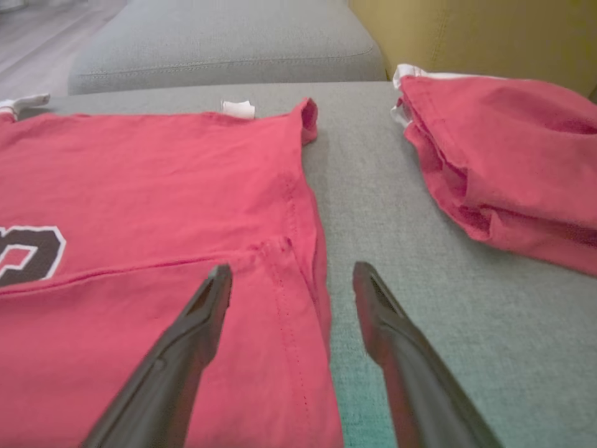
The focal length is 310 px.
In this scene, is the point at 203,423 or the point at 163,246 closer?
the point at 203,423

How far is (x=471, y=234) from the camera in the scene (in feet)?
0.54

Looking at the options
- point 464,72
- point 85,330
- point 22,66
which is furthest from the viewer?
point 22,66

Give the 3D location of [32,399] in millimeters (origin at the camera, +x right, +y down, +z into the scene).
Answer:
(-106, 70, 110)

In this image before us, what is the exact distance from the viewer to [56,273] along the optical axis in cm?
15.0

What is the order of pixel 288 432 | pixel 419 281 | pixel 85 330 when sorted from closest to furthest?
1. pixel 288 432
2. pixel 85 330
3. pixel 419 281

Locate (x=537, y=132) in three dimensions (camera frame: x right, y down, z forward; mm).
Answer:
(153, -58, 202)

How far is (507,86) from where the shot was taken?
21.8 cm

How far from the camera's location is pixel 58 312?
137mm

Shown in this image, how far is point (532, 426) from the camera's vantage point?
0.12 m

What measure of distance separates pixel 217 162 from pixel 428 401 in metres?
0.20

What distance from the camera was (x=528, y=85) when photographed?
22.5 cm

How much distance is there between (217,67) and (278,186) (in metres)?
0.39

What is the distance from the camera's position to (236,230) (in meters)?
0.17

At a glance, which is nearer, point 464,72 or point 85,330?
point 85,330

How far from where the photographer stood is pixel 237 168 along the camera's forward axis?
21.3cm

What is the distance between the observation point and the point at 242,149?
22.9 cm

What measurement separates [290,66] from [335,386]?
1.627 feet

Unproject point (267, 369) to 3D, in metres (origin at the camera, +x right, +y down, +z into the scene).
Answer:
(-0.013, 0.059, 0.120)

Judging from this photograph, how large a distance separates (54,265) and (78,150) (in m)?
0.11

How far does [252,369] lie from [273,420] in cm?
2.1

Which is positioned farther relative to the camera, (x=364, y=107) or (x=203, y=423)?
(x=364, y=107)

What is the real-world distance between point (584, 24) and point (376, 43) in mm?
318
